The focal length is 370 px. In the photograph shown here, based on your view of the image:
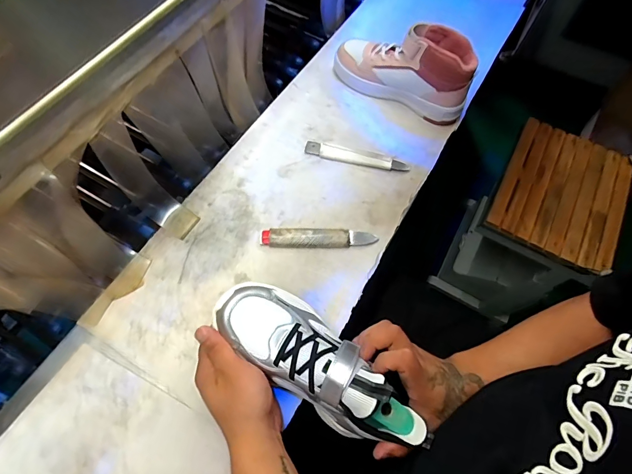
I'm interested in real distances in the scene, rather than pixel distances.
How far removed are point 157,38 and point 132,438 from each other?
17.42 inches

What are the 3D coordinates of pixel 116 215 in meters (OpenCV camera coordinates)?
(-0.323, -0.034, 0.599)

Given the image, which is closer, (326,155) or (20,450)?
(20,450)

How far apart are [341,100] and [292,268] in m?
0.328

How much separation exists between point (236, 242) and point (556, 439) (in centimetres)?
41.8

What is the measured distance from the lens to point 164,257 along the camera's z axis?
0.520 meters

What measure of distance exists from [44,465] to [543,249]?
3.093 feet

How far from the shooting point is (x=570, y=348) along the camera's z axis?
1.354 feet

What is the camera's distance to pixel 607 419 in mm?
236

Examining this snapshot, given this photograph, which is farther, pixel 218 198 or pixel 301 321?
pixel 218 198

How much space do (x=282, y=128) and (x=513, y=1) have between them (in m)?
0.603

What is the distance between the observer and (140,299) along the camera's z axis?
19.51 inches

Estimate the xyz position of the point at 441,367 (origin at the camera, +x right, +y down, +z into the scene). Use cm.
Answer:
(14.8, 15.3, 43.4)

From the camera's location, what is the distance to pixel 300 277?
518 millimetres

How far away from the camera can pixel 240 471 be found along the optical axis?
1.127 ft

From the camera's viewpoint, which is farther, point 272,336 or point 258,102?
point 258,102

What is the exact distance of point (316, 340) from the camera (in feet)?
1.309

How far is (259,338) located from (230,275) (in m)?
0.147

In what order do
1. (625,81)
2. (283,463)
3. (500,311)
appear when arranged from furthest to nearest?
(625,81) → (500,311) → (283,463)

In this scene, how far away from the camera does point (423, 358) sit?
424mm

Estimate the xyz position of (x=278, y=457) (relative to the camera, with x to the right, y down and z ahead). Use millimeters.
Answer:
(-36, 215, 360)

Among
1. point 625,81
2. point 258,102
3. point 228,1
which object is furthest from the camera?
point 625,81

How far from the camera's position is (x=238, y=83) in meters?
0.563
